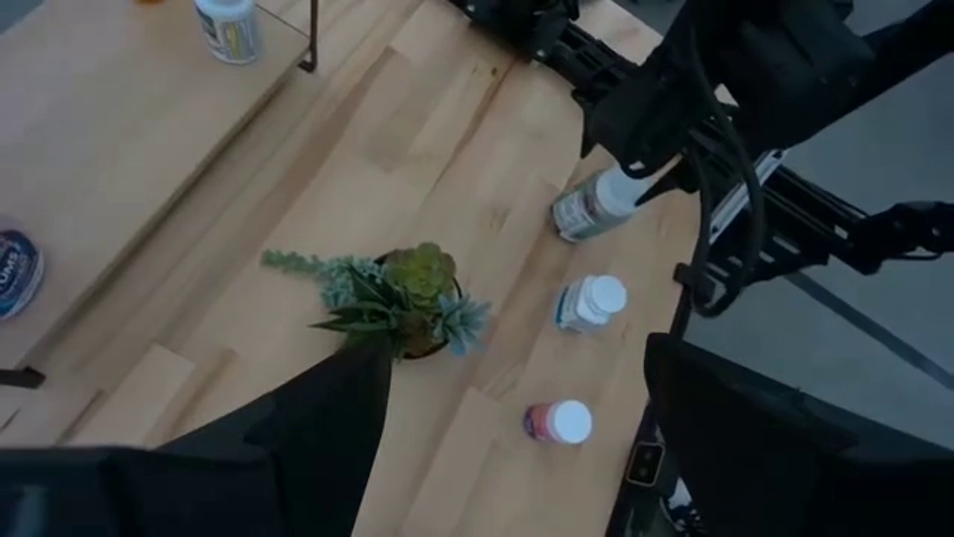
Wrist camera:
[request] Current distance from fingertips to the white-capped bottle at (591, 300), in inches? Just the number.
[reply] 15.3
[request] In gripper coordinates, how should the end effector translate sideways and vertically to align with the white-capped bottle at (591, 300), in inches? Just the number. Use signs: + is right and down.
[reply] +3.9, +5.4
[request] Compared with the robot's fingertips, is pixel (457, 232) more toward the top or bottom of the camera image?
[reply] top
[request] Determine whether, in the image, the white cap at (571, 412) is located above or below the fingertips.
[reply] below
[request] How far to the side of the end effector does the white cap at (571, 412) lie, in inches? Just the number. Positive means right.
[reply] +2.9
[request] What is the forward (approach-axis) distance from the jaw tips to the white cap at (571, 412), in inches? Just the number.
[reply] 10.9
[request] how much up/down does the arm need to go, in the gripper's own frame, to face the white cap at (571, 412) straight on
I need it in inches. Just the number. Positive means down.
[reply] +8.5
